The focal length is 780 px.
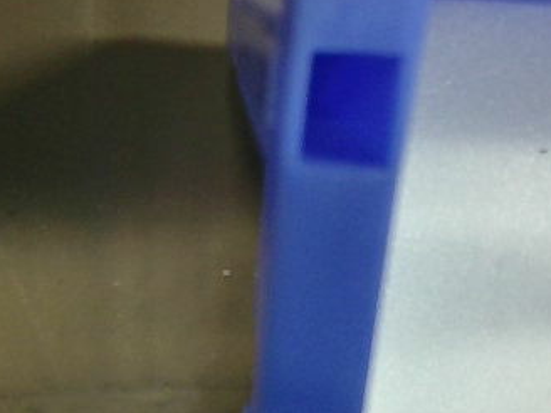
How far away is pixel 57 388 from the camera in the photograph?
0.229m

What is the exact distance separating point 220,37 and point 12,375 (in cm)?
11.6

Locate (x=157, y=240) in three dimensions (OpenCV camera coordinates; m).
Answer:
(-0.035, 0.010, 0.225)

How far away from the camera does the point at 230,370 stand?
0.776 feet

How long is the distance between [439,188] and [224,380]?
8.6cm

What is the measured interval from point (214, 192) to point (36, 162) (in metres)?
0.051

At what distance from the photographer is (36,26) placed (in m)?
0.211

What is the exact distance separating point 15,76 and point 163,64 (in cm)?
4.1

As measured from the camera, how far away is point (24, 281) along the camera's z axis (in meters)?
0.221

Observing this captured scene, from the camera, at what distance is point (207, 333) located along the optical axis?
0.764ft

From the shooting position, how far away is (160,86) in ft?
0.714

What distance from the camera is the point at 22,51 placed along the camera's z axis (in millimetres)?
211

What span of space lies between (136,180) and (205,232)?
25mm

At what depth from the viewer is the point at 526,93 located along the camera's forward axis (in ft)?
0.760

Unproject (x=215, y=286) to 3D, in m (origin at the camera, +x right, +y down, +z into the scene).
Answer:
(-0.018, 0.024, 0.230)

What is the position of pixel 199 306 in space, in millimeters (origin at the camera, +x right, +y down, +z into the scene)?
(-23, 30, 231)

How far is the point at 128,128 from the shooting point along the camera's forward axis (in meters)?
0.218

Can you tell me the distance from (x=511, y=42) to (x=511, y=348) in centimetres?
9.3
